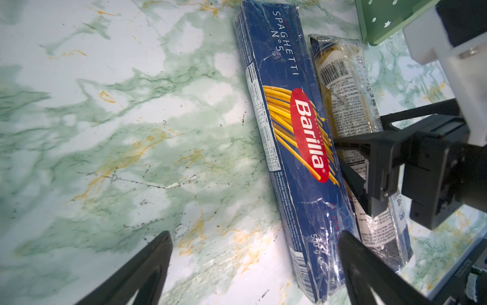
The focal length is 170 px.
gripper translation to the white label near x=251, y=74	right by 0.0 cm, up by 6.9 cm, forward by 11.7 cm
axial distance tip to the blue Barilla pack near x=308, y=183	5.9 cm
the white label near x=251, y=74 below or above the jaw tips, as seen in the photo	above
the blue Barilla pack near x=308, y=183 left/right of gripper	right
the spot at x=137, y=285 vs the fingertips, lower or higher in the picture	lower
